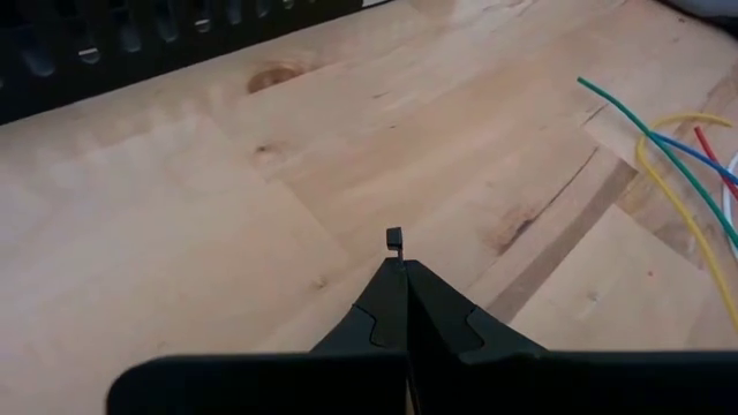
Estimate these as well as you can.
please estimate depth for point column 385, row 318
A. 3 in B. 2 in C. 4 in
A. 3 in
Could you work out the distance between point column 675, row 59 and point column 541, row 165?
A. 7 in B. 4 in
A. 7 in
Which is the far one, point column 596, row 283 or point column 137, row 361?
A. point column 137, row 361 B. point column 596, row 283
B. point column 596, row 283
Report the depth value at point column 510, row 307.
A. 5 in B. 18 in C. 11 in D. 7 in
A. 5 in
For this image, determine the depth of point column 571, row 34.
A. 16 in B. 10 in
B. 10 in
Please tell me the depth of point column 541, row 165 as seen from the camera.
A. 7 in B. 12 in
A. 7 in
